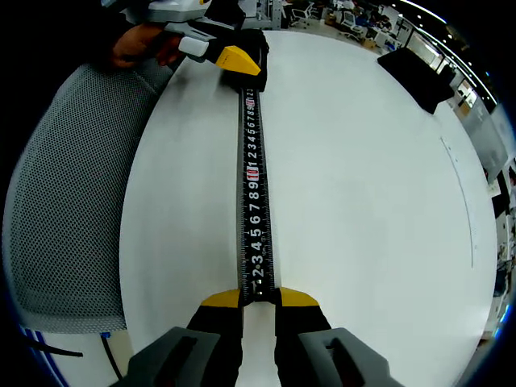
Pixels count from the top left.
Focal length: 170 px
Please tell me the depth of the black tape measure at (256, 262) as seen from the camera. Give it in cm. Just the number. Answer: 11.5
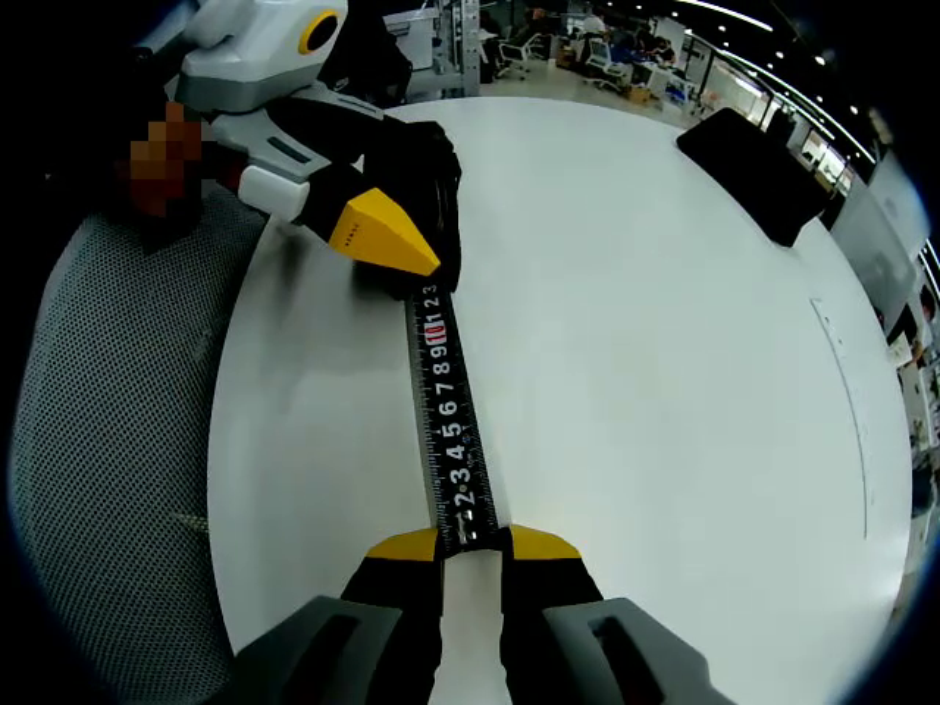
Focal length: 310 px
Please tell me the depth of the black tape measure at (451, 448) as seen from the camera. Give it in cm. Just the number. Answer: 11.9
